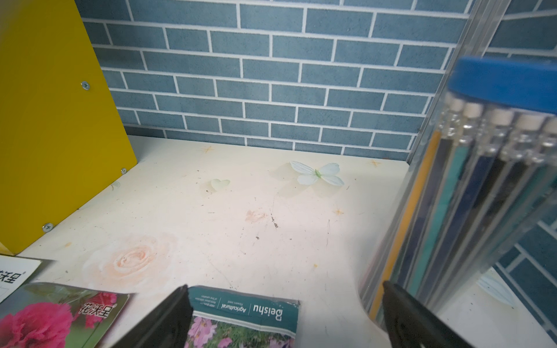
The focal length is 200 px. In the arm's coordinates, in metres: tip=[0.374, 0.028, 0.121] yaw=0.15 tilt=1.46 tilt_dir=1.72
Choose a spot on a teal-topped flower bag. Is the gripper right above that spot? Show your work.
Teal-topped flower bag: at (244, 316)
Where the gripper would land: below the image
Error right in the image ≈ -0.030 m
Error up in the image ≈ 0.038 m
Image right, in the arm's axes = (cos(yaw), sin(yaw)) = (cos(0.15), sin(0.15)) = (0.989, 0.149)
Image up, in the arm's axes = (-sin(yaw), cos(yaw)) = (-0.149, 0.989)
Move = error right × image right + error up × image up = -0.030 × (0.989, 0.149) + 0.038 × (-0.149, 0.989) = (-0.035, 0.033) m
New position = tip + move = (0.374, 0.028) + (-0.035, 0.033) = (0.339, 0.061) m
Length of the move = √((-0.035)² + 0.033²) = 0.048 m
Lined up (within 0.02 m)? 0.048 ≥ 0.02, so no
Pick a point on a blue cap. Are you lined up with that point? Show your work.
Blue cap: at (506, 85)
Where the gripper would land: below the image
Error right in the image ≈ 0.089 m
Error up in the image ≈ 0.038 m
Image right, in the arm's axes = (cos(yaw), sin(yaw)) = (cos(0.15), sin(0.15)) = (0.989, 0.149)
Image up, in the arm's axes = (-sin(yaw), cos(yaw)) = (-0.149, 0.989)
Move = error right × image right + error up × image up = 0.089 × (0.989, 0.149) + 0.038 × (-0.149, 0.989) = (0.082, 0.051) m
New position = tip + move = (0.374, 0.028) + (0.082, 0.051) = (0.456, 0.079) m
Length of the move = √(0.082² + 0.051²) = 0.097 m
Lined up (within 0.02 m)? 0.097 ≥ 0.02, so no
